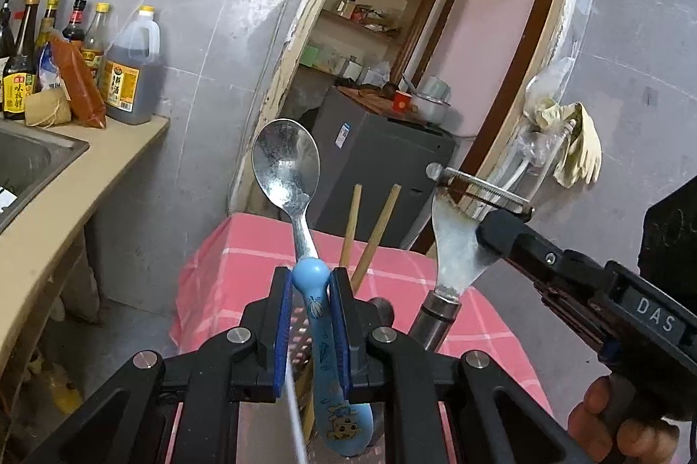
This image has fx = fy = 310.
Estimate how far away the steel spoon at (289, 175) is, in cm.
14.5
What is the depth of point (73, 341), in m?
0.717
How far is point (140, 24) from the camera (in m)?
0.480
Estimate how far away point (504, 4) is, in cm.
103.8
